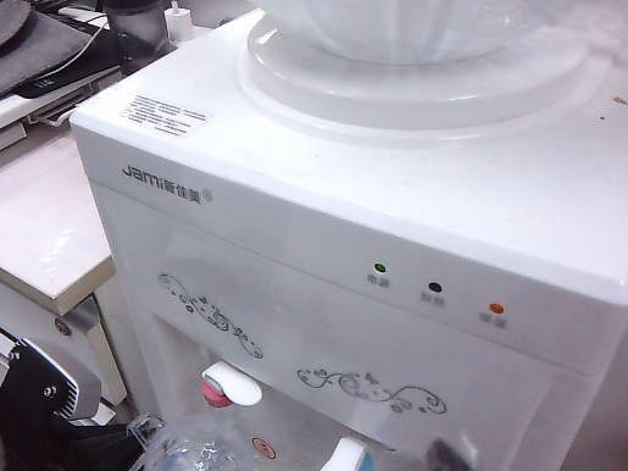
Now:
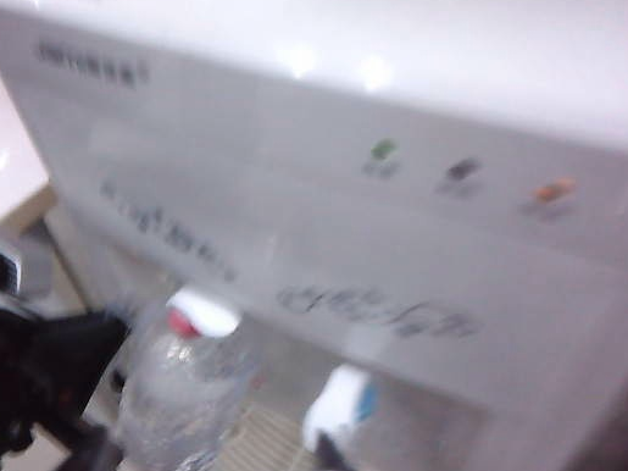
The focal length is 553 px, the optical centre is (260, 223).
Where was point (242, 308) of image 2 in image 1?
[266, 382]
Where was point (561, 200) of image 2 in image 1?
[508, 313]
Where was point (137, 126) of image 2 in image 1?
[196, 230]
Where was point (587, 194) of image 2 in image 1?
[524, 310]
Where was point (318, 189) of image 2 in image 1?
[334, 290]
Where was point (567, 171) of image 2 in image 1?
[510, 293]
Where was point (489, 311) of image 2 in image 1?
[463, 394]
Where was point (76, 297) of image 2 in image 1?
[114, 366]
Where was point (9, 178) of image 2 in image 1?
[67, 254]
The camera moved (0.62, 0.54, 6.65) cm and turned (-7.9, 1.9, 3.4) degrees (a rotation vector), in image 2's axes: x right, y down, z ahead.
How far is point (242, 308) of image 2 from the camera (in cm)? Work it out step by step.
Match in image 1: (266, 382)
Lens distortion: small
Corrected for the turn = (266, 382) rotated by (7.9, -1.9, -3.4) degrees = (255, 302)
Disparity in x = 255 - 242 = 13 px
Pixels from centre = 255 - 260 = -5 px
Depth = (focal length * move right - pixels from centre * move ahead) / disparity = (553 * 0.62 - (-5) * 6.65) / 13 = (342.86 - (-33.25)) / 13 = 376.11 / 13 = 28.9 cm
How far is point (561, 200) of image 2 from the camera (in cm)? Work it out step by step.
Match in image 1: (508, 313)
Lens distortion: small
Corrected for the turn = (508, 313) rotated by (7.9, -1.9, -3.4) degrees = (486, 221)
Disparity in x = 486 - 561 = -75 px
Pixels from centre = 486 - 260 = 226 px
Depth = (focal length * move right - pixels from centre * move ahead) / disparity = (553 * 0.62 - 226 * 6.65) / (-75) = (342.86 - 1502.9) / (-75) = -1160.04 / (-75) = 15.5 cm
